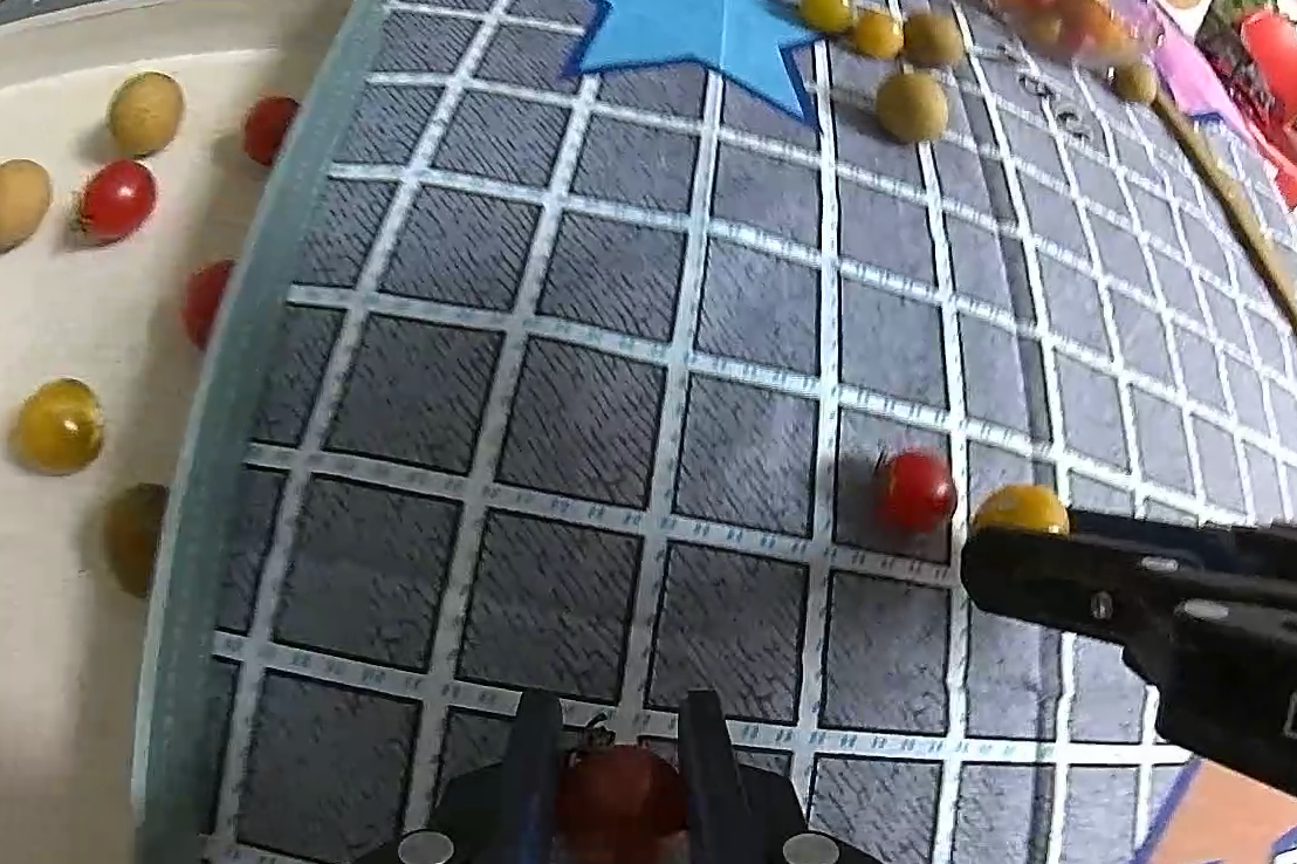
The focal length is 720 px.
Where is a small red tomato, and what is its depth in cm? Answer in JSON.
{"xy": [122, 194], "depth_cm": 13.9}
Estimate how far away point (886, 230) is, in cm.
19.9
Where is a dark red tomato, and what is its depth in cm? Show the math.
Position in the image: (915, 495)
Edges: (916, 448), (916, 534)
Size in pixels = 534 - 448 = 86 px
Actual size ~ 2.0 cm
Depth = focal length * actual size / size in pixels = 720 * 2.0 / 86 = 16.7 cm
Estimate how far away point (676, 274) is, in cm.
17.8
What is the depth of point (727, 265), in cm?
18.3
